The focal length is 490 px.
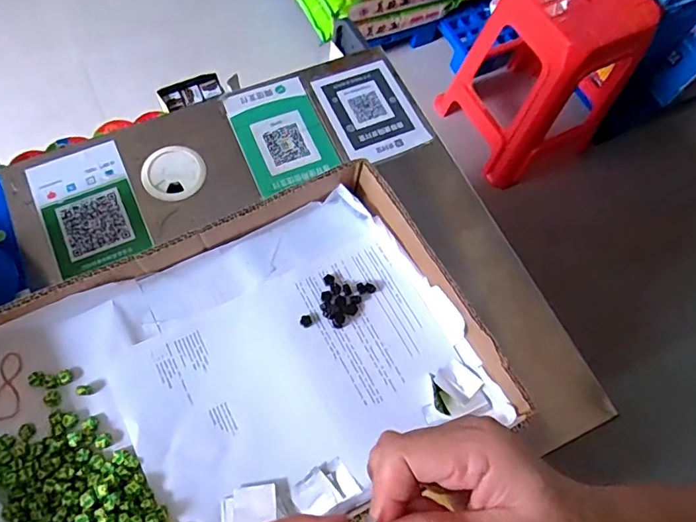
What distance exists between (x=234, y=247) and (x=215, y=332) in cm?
8.7

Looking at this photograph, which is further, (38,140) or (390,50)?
(390,50)

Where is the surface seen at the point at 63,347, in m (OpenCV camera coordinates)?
(-0.260, 0.079, 0.431)

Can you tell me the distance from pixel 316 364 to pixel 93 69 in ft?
5.328

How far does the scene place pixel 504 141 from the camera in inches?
60.15

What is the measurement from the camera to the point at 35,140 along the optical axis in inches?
56.55

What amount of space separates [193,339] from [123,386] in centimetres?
7.2

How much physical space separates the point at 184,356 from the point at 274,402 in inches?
3.71

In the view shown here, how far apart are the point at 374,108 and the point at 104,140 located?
0.312 m

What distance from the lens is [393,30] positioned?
1.674m

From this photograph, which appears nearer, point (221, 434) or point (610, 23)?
point (221, 434)

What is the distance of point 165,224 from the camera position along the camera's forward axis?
50.7 centimetres

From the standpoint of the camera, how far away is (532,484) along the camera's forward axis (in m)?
0.205

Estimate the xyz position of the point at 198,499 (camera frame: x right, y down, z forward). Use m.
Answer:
(-0.124, 0.199, 0.397)

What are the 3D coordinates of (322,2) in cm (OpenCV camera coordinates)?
(-8.2, -81.2, 156.3)

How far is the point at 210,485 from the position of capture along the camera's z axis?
0.403 meters

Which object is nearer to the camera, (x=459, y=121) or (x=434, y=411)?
(x=434, y=411)

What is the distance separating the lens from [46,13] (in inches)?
70.24

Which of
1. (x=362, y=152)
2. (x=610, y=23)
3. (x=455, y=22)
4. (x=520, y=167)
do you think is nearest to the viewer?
(x=362, y=152)

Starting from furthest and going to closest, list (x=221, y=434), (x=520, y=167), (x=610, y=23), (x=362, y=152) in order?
(x=520, y=167), (x=610, y=23), (x=362, y=152), (x=221, y=434)

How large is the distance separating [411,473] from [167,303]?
1.088 ft

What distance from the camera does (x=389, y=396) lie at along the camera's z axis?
0.446 m

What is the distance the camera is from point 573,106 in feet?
5.770
